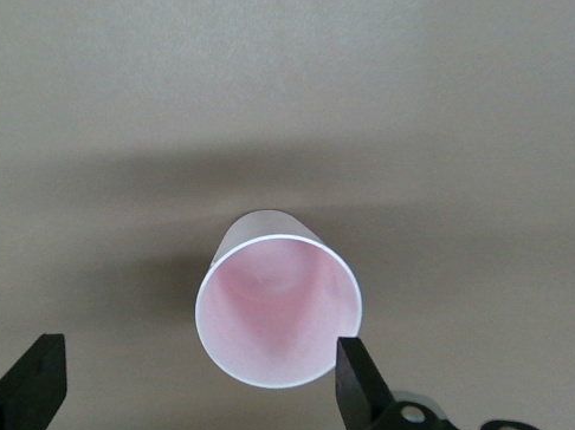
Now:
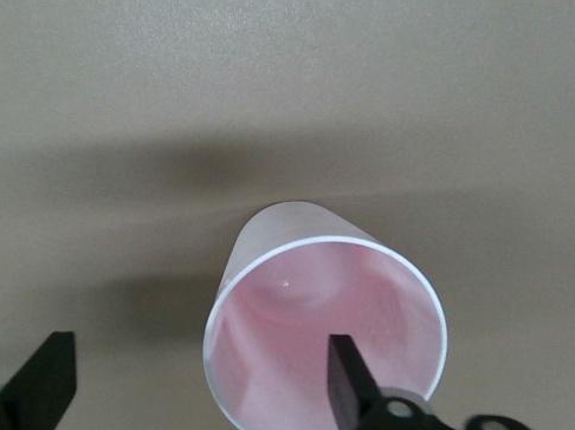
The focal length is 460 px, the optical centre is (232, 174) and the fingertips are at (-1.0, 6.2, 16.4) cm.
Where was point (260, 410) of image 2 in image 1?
[237, 359]
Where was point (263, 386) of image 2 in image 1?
[239, 343]
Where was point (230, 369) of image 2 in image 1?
[214, 327]
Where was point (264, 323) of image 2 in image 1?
[240, 299]
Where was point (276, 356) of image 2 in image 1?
[249, 324]
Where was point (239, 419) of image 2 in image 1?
[222, 363]
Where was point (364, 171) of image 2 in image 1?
[321, 183]
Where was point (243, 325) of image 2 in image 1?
[224, 299]
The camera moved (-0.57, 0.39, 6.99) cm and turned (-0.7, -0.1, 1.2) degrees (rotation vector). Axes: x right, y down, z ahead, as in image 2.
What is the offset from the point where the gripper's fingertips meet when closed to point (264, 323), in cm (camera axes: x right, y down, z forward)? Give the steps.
Same point in image 1: (240, 299)
Lens distortion: small
With the camera's turn undone = (240, 299) rotated by (0.7, 0.1, -1.2) degrees = (243, 293)
Disparity in y = 293 - 323 = -30 px
Pixels from centre = 293 - 174 = 119 px
Depth = (focal length × move down - pixels from centre × move ahead) / disparity = (460 × 0.39 - 119 × 6.99) / (-30) = (179.4 - 831.81) / (-30) = -652.41 / (-30) = 21.7 cm
Right of the camera = (x - centre x) × depth / focal length = (264 - 232) × 21.7 / 460 = 1.5 cm
Down from the camera = (y - centre y) × depth / focal length = (323 - 174) × 21.7 / 460 = 7.0 cm
Offset = (right, down, depth) - fingertips = (1.5, 7.0, 21.7) - (-1.0, 6.2, 16.4) = (2.5, 0.8, 5.3) cm
If I closed now, would that point be between the fingertips? no
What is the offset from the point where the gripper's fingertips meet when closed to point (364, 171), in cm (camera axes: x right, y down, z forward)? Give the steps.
Same point in image 1: (321, 183)
Lens distortion: small
With the camera's turn undone = (321, 183) rotated by (0.7, 0.1, -1.2) degrees = (322, 176)
Disparity in x = 322 - 364 = -42 px
Pixels from centre = 322 - 232 = 90 px
Depth = (focal length × move right - pixels from centre × move ahead) / disparity = (460 × (-0.57) - 90 × 6.99) / (-42) = (-262.2 - 629.1) / (-42) = -891.3 / (-42) = 21.2 cm
Right of the camera = (x - centre x) × depth / focal length = (364 - 232) × 21.2 / 460 = 6.1 cm
Down from the camera = (y - centre y) × depth / focal length = (171 - 174) × 21.2 / 460 = -0.1 cm
Offset = (right, down, depth) - fingertips = (6.1, -0.1, 21.2) - (-1.0, 6.2, 16.4) = (7.1, -6.3, 4.8) cm
If I closed now, would that point be between the fingertips? no
